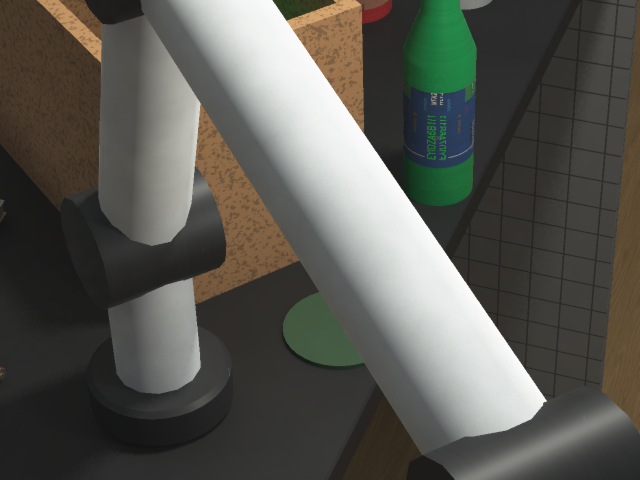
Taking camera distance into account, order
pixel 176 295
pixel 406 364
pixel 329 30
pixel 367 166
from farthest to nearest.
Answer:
pixel 329 30
pixel 176 295
pixel 367 166
pixel 406 364

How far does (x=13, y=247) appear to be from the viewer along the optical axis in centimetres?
148.5

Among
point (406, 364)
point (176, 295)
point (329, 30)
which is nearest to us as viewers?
point (406, 364)

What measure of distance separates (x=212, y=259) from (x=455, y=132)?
12.53 inches

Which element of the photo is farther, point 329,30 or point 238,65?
point 329,30

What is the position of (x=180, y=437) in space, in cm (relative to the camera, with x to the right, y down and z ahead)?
(-10.1, 14.3, 129.1)

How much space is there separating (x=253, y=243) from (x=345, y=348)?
121 millimetres

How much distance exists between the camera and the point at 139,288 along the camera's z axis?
1.212m

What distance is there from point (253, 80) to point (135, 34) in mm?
143

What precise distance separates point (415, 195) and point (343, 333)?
18.4cm

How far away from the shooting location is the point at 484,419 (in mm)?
811

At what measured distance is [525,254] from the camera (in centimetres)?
238.3

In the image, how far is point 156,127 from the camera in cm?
109.9

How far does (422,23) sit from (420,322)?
2.036ft

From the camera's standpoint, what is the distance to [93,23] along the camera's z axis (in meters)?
1.580

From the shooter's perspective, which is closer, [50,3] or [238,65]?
[238,65]

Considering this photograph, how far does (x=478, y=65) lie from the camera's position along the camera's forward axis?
1.680m

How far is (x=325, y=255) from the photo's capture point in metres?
0.872

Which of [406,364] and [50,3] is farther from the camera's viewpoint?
[50,3]

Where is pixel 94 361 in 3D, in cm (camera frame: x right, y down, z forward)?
(-16.7, 9.0, 132.0)

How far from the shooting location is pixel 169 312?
124.7 centimetres

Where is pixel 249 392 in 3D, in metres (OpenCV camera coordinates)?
(-0.053, 0.115, 1.339)

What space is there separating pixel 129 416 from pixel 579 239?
1166mm
